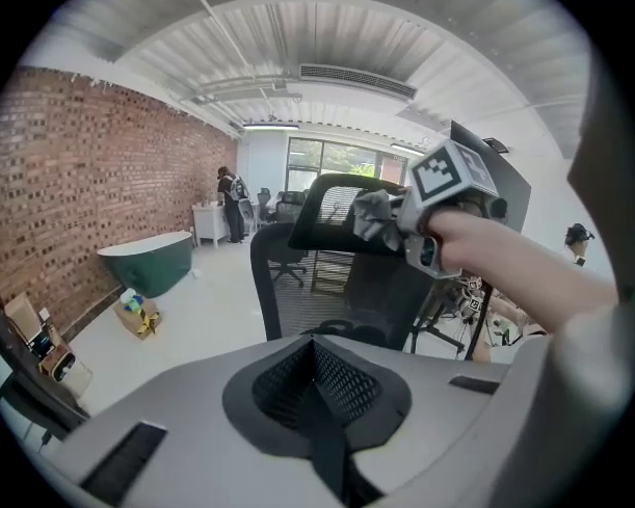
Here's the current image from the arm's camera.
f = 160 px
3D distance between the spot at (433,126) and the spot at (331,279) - 335.5 centimeters.
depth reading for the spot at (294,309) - 37.8 centimeters.
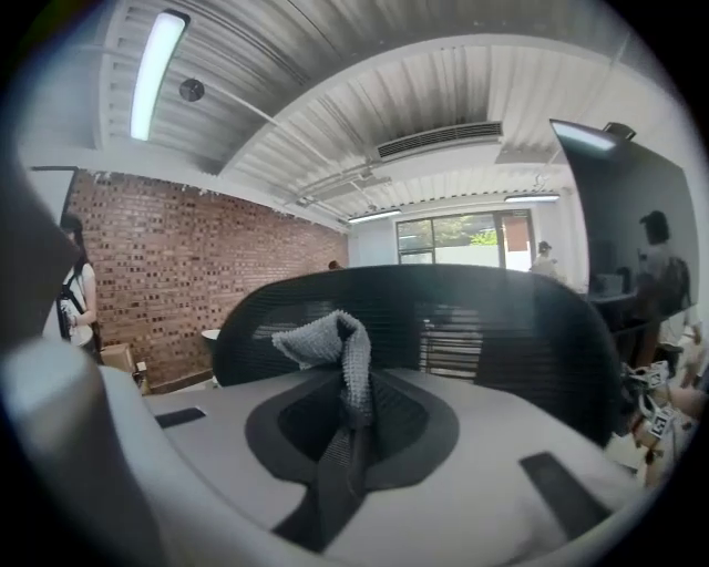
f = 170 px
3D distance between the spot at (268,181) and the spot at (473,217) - 423.6 centimeters.
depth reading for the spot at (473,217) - 320.1 centimeters.
